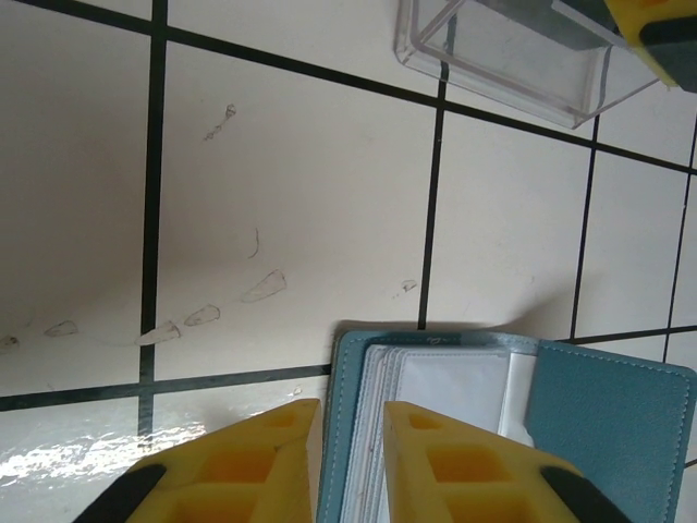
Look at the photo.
The distance between the lens and the card holder at (x=609, y=424) is 17.3 cm.
A string stretched from the spot at (x=417, y=125) to the card holder at (x=609, y=424) would measure 14.2 cm.
Comparing the spot at (x=467, y=22) and the spot at (x=689, y=305), the more distant object is the spot at (x=689, y=305).
From where the picture was taken, the spot at (x=354, y=113) is about 14.7 cm away.
From the camera's viewpoint, the farther of the spot at (x=417, y=125) and the spot at (x=642, y=157) is the spot at (x=642, y=157).
Ranking the spot at (x=358, y=134) and the spot at (x=616, y=347) by depth, the farther comes out as the spot at (x=616, y=347).
From the spot at (x=467, y=22) to the spot at (x=689, y=305) it is 24.5 cm.
